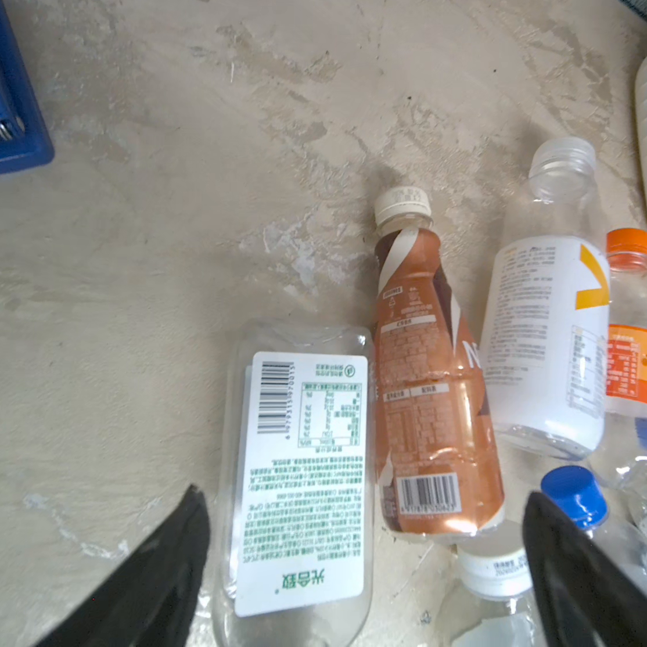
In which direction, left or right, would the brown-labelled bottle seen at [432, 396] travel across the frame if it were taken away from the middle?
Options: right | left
right
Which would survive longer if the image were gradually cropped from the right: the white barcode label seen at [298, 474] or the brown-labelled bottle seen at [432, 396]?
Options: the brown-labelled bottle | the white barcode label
the white barcode label
